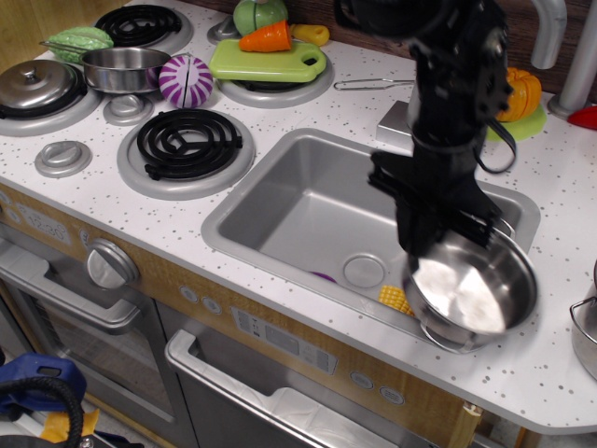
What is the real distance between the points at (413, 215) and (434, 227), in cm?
2.3
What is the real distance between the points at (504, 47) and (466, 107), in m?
0.040
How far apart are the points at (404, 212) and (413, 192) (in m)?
0.016
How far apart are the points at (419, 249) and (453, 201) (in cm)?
5.8
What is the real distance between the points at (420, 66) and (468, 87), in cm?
3.1
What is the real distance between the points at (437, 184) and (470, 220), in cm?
3.9
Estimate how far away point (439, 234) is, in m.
0.397
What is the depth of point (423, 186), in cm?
38.4
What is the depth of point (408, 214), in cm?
40.6
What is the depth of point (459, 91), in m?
0.327
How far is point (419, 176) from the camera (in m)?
0.382
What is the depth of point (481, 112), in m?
0.331
